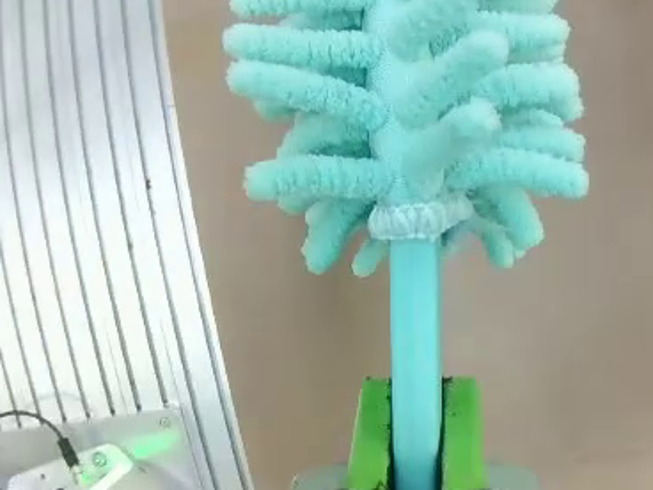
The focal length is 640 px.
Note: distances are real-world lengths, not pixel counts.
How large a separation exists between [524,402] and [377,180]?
0.41 m

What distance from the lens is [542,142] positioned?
11.0cm

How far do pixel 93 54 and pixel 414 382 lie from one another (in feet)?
2.00

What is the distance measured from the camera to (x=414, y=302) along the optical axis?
0.11m

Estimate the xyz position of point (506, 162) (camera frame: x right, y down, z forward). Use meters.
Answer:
(0.031, -0.014, 0.108)

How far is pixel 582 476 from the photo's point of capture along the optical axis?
0.47 metres

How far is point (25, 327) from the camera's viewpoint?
2.084 feet

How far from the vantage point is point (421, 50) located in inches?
4.17

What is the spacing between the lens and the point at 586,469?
1.529ft

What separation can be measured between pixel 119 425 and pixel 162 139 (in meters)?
0.29

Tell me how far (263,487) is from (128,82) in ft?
1.34

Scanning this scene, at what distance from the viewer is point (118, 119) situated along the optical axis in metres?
0.62

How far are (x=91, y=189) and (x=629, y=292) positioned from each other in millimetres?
512

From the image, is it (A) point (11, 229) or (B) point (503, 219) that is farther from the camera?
(A) point (11, 229)

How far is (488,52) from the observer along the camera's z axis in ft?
0.32

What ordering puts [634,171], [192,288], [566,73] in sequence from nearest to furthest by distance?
1. [566,73]
2. [634,171]
3. [192,288]

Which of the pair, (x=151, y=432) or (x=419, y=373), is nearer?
(x=419, y=373)

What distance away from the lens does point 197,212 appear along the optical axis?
18.69 inches

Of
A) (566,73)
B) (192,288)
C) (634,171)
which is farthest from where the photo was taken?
(192,288)

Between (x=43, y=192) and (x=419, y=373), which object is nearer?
(x=419, y=373)

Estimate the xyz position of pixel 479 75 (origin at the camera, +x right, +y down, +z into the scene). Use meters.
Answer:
(0.024, -0.028, 0.099)

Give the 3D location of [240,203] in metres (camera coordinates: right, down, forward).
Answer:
(-0.064, -0.031, 0.473)

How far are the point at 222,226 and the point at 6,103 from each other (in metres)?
0.34
